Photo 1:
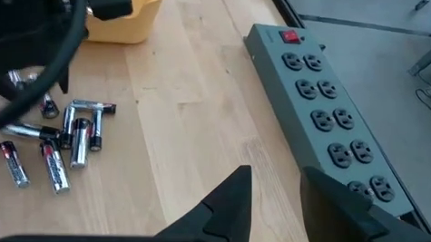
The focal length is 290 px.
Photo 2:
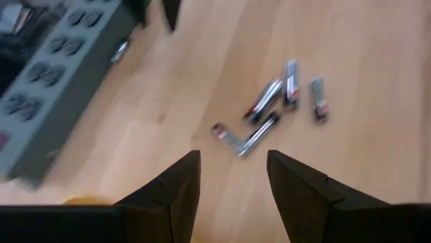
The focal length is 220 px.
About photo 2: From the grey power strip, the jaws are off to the right as seen in the photo.
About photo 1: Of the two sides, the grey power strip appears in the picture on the right.
